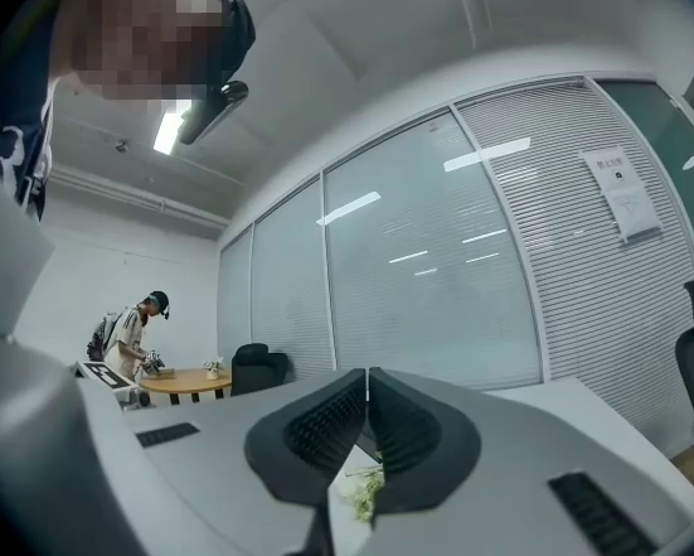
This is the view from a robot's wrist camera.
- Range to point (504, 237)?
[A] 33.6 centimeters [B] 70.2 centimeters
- B
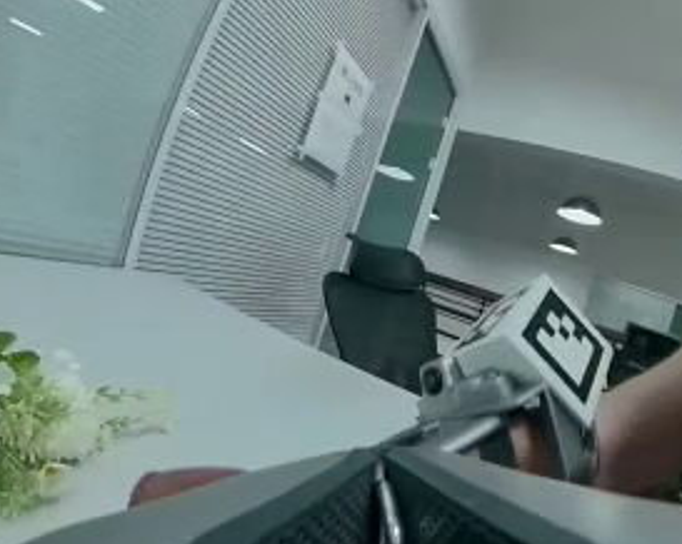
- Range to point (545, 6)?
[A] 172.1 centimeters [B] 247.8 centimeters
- B
